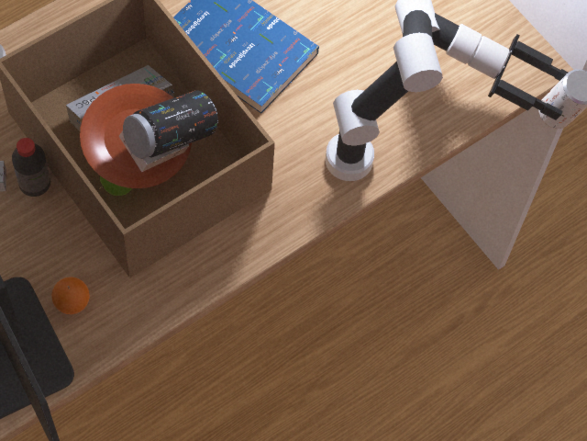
| sensor-to-point (116, 227) distance | 7.5 feet |
| distance camera to point (161, 167) | 8.1 feet |
| the can @ (567, 98) depth (from camera) | 8.1 feet |
| more distant of point (271, 384) / the book @ (248, 47) | point (271, 384) |
| point (155, 224) depth estimate | 7.7 feet |
| 3D dist the bottle @ (30, 168) to the book @ (248, 47) | 1.6 feet |
| depth of the bottle @ (30, 168) | 7.9 feet |
